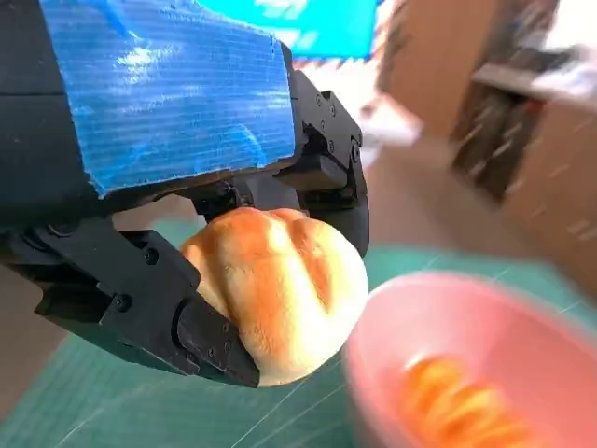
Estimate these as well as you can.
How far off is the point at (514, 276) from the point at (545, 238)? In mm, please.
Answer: 1760
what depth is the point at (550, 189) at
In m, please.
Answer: 1.961
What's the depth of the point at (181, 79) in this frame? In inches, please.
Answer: 2.5
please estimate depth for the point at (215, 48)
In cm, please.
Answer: 6.8
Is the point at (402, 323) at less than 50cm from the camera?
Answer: Yes
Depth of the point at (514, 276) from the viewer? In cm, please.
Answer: 53.3
